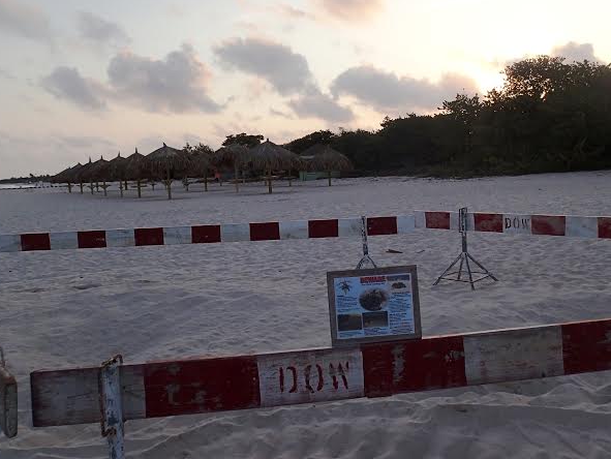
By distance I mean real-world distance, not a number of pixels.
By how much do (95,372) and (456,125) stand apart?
45966 mm

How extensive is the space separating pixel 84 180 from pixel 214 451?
3657cm

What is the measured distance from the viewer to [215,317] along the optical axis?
5420 mm

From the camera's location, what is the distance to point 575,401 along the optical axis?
3.22m

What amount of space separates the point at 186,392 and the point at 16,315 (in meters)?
4.75

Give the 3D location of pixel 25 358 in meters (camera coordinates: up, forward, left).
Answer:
(-1.03, 4.60, 2.25)

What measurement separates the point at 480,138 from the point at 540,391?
117ft

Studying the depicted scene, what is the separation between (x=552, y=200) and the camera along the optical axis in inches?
614

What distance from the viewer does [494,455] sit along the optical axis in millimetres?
2724

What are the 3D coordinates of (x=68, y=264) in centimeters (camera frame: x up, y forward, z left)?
(-54, 886, 367)

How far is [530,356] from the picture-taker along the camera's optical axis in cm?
207

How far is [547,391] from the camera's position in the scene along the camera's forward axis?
339 centimetres

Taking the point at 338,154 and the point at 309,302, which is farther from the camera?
the point at 338,154

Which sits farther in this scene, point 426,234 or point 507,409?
point 426,234

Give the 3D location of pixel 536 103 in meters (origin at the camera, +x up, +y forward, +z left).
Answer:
(7.60, 33.72, -13.95)

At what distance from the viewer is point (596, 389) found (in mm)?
3368

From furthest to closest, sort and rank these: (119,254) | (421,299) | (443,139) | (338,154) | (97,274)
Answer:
(443,139)
(338,154)
(119,254)
(97,274)
(421,299)

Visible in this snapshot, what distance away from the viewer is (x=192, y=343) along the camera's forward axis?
470 cm

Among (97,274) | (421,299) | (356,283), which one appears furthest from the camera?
(97,274)

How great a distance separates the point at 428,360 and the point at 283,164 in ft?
97.9

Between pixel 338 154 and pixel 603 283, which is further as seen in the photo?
pixel 338 154

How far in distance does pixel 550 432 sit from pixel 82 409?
2.31 m

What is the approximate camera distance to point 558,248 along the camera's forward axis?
7893 millimetres
